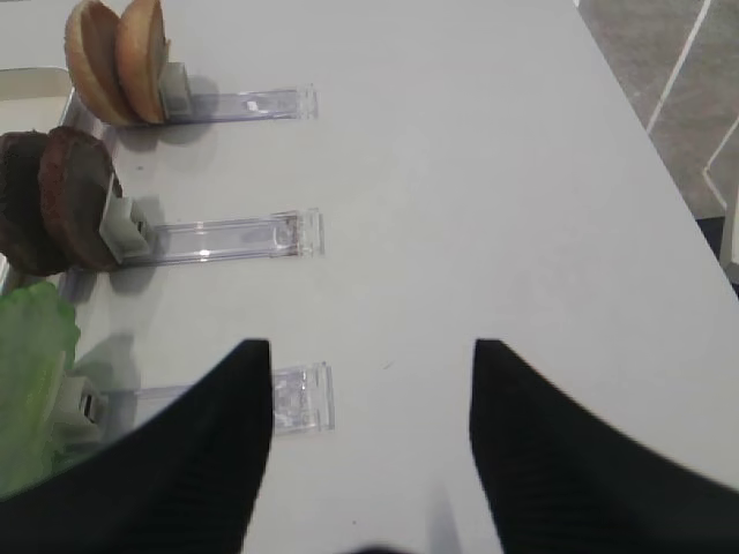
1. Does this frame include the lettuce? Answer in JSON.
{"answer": true}
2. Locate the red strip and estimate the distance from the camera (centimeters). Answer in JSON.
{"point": null, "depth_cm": null}
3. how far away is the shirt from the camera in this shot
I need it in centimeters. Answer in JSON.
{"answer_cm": null}
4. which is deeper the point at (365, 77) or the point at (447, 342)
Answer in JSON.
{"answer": "point at (365, 77)"}
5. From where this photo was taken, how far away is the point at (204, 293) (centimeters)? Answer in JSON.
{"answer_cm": 37.4}
